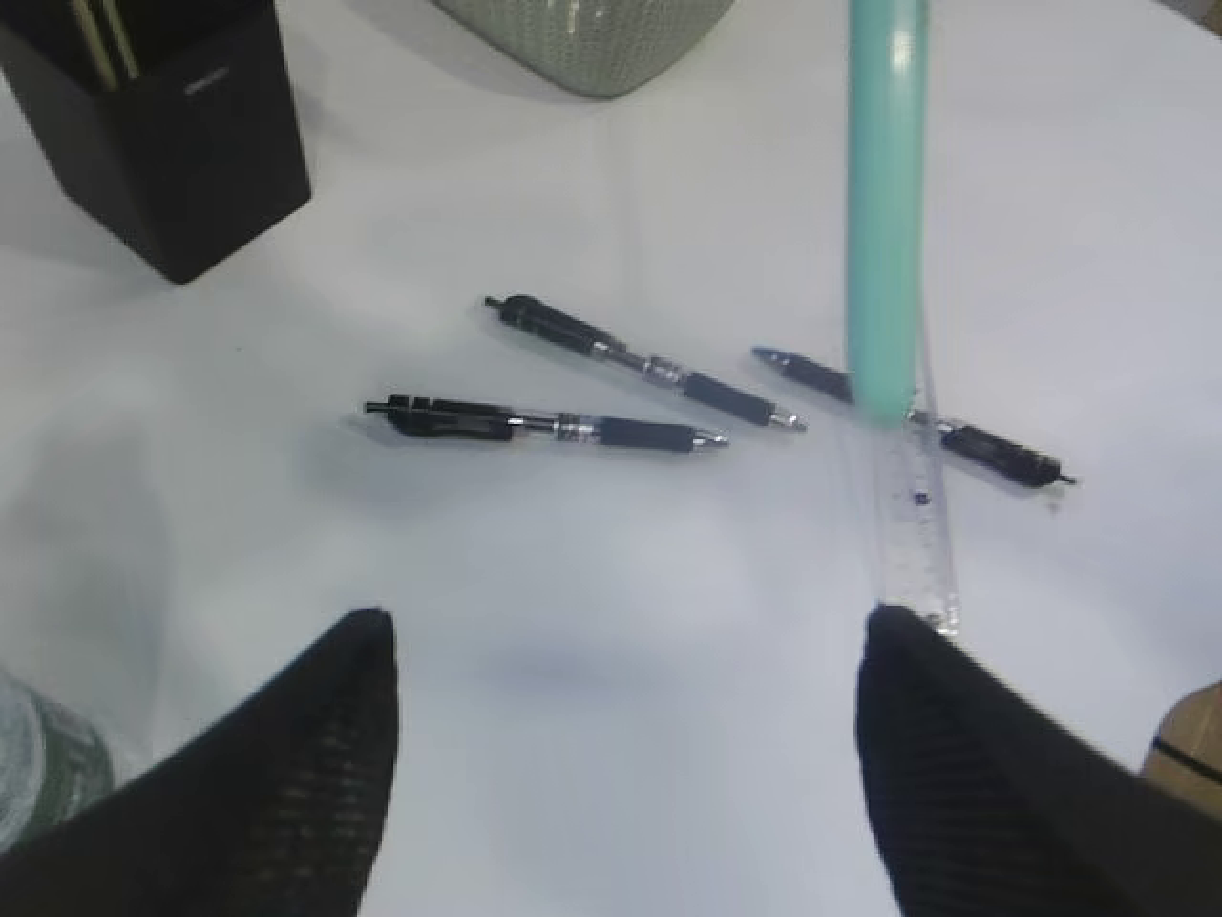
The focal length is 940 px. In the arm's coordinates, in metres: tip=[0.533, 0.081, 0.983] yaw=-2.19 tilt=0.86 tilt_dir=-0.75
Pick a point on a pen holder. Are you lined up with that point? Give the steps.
Pen holder: pixel (184, 161)
Where the gripper would land if lowered vertically: (519, 825)
Gap right in the picture: about -0.136 m
Gap up in the picture: about 0.219 m
Picture right, in the arm's axes = (cos(yaw), sin(yaw)) = (cos(-2.19), sin(-2.19)) = (-0.580, -0.814)
Picture up, in the arm's axes = (-sin(yaw), cos(yaw)) = (0.814, -0.580)
Move = gap right * picture right + gap up * picture up = -0.136 * (-0.580, -0.814) + 0.219 * (0.814, -0.580) = (0.257, -0.016) m
New position = tip + move = (0.533, 0.081) + (0.257, -0.016) = (0.790, 0.065) m
Length of the move = sqrt(0.257^2 + (-0.016)^2) = 0.257 m
Lined up (within 0.02 m)? 0.257 >= 0.02, so no
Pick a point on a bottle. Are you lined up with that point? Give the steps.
Bottle: pixel (58, 765)
Where the gripper would land if lowered vertically: (519, 825)
Gap right in the picture: about -0.117 m
Gap up in the picture: about 0.006 m
Picture right, in the arm's axes = (cos(yaw), sin(yaw)) = (cos(-2.19), sin(-2.19)) = (-0.580, -0.814)
Picture up, in the arm's axes = (-sin(yaw), cos(yaw)) = (0.814, -0.580)
Move = gap right * picture right + gap up * picture up = -0.117 * (-0.580, -0.814) + 0.006 * (0.814, -0.580) = (0.073, 0.092) m
New position = tip + move = (0.533, 0.081) + (0.073, 0.092) = (0.606, 0.173) m
Length of the move = sqrt(0.073^2 + 0.092^2) = 0.117 m
Lined up (within 0.02 m)? 0.117 >= 0.02, so no
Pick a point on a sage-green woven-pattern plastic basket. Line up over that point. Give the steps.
Sage-green woven-pattern plastic basket: pixel (600, 48)
Where the gripper would land if lowered vertically: (519, 825)
Gap right in the picture: about 0.019 m
Gap up in the picture: about 0.337 m
Picture right, in the arm's axes = (cos(yaw), sin(yaw)) = (cos(-2.19), sin(-2.19)) = (-0.580, -0.814)
Picture up, in the arm's axes = (-sin(yaw), cos(yaw)) = (0.814, -0.580)
Move = gap right * picture right + gap up * picture up = 0.019 * (-0.580, -0.814) + 0.337 * (0.814, -0.580) = (0.263, -0.211) m
New position = tip + move = (0.533, 0.081) + (0.263, -0.211) = (0.796, -0.130) m
Length of the move = sqrt(0.263^2 + (-0.211)^2) = 0.337 m
Lined up before the move (within 0.02 m)? 0.337 >= 0.02, so no
